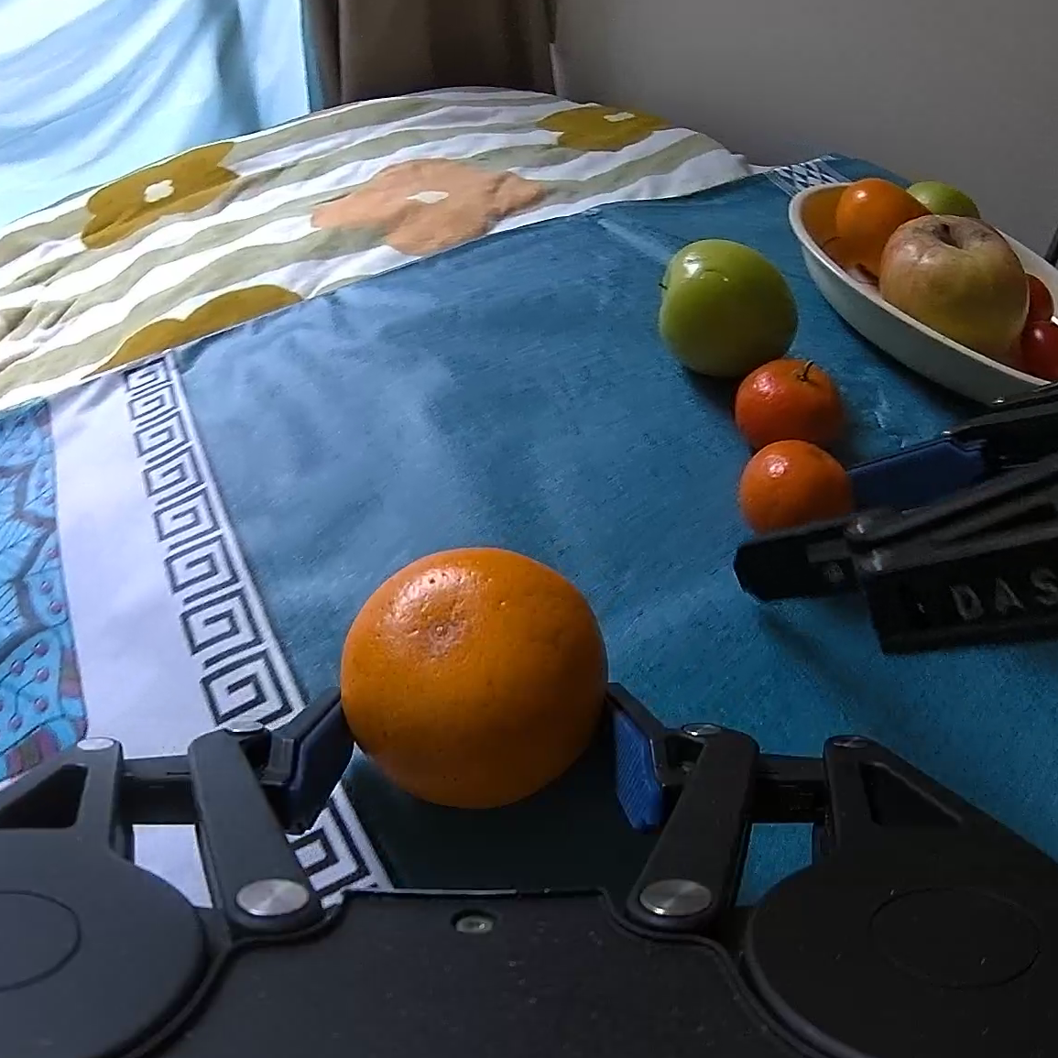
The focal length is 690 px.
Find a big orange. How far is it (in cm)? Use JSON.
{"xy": [474, 673], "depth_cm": 12.7}
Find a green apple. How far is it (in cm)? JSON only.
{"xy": [727, 310], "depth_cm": 22.6}
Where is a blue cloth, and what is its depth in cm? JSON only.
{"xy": [122, 41], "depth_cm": 98.3}
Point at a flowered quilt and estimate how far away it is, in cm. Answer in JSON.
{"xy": [219, 235], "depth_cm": 78.2}
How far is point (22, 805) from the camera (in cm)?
7.5
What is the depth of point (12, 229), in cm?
88.1
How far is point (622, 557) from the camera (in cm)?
20.6
